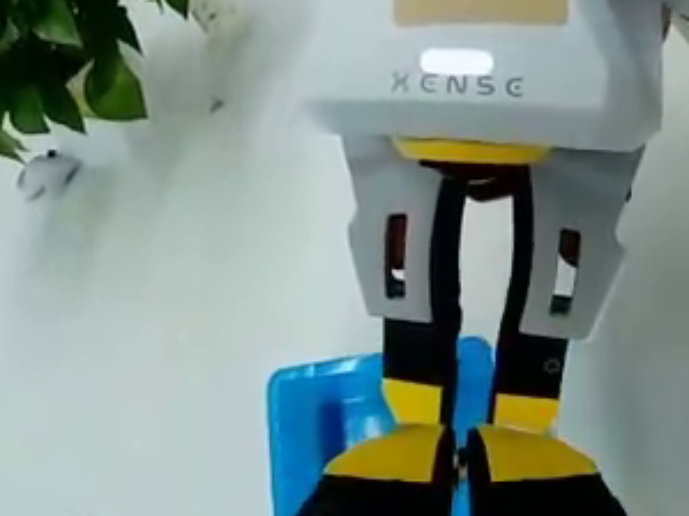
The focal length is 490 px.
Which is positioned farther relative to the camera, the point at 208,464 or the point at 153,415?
the point at 153,415

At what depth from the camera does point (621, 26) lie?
60 mm

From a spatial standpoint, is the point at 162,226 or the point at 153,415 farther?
the point at 162,226

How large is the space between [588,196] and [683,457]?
0.190 metres

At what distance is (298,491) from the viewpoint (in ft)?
0.793

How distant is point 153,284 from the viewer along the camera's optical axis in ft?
1.342

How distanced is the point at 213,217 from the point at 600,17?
39.5 cm

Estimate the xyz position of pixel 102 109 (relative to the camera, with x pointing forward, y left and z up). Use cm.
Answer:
(40.8, 23.7, 13.0)

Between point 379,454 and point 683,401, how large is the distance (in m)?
0.217

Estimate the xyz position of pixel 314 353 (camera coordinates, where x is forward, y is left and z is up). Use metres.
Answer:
(0.320, 0.021, -0.063)

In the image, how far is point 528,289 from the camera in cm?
13.3

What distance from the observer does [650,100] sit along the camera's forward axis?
70 millimetres

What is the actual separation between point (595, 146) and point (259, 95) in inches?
18.59

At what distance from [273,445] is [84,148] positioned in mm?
496

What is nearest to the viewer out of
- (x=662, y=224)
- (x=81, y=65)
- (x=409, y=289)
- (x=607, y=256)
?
(x=607, y=256)

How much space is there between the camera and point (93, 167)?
0.555 metres

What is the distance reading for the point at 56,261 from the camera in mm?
488

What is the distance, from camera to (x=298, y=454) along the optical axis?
255mm

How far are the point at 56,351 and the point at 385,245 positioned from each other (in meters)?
0.419

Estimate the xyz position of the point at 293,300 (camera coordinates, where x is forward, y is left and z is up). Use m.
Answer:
(0.347, 0.037, -0.030)

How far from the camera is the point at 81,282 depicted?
1.483ft

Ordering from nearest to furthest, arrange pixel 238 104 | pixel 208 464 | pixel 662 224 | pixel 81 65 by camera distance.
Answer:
pixel 662 224
pixel 208 464
pixel 81 65
pixel 238 104

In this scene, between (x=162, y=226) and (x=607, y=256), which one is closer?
(x=607, y=256)
